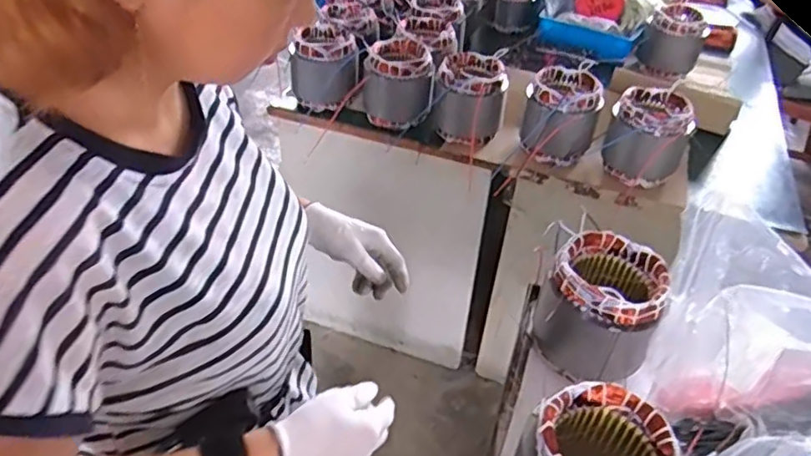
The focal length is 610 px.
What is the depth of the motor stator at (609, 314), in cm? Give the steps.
Opposite edges: (628, 239), (569, 378)
True span ~ 20.3 cm
Span in pixels = sqrt((628 - 569)**2 + (378 - 239)**2) = 151 px
Distance from the camera = focal length * true span / span in pixels = 610 * 20.3 / 151 = 82.0 cm
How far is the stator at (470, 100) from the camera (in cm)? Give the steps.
Opposite edges: (476, 52), (476, 148)
True span ~ 21.8 cm
Span in pixels = 148 - 52 = 96 px
Distance from the camera = focal length * true span / span in pixels = 610 * 21.8 / 96 = 138.5 cm
